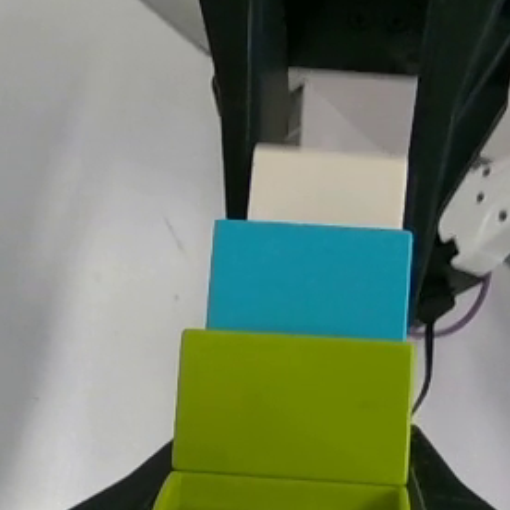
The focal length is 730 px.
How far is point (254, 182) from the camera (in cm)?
14.9
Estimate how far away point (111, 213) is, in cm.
50.6
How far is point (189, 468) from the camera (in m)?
0.097
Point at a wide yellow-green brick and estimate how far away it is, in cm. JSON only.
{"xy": [287, 407], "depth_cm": 9.7}
